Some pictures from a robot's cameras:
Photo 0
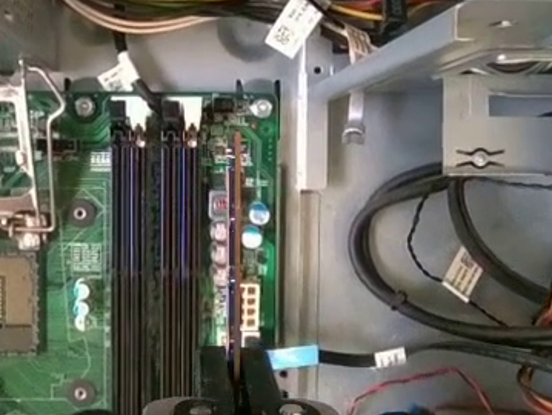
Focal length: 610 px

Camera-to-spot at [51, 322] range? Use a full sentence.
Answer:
The depth of the spot at [51, 322] is 9.5 inches.
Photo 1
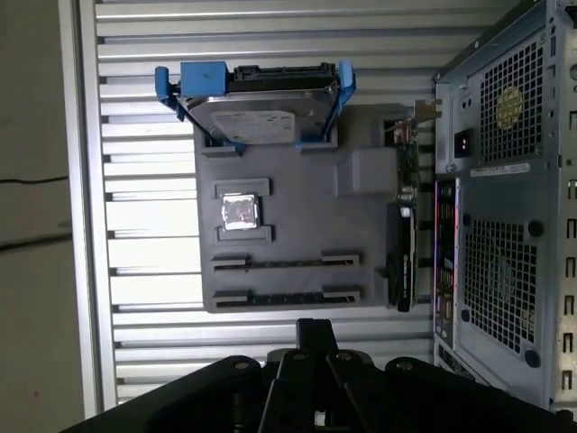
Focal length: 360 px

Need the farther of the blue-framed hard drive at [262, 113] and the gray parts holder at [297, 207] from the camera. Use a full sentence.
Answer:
Of the blue-framed hard drive at [262, 113] and the gray parts holder at [297, 207], the one with the larger depth is the gray parts holder.
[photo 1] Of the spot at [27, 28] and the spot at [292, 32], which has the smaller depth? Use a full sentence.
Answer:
From the camera's viewpoint, the closer of the spot at [27, 28] and the spot at [292, 32] is the spot at [292, 32].
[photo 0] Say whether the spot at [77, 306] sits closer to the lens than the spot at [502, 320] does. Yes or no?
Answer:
Yes.
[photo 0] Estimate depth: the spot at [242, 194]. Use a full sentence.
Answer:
From where the picture was taken, the spot at [242, 194] is about 9.8 inches away.
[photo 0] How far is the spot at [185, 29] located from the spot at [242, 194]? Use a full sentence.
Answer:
In the real scene, the spot at [185, 29] and the spot at [242, 194] are separated by 2.9 inches, point to point.
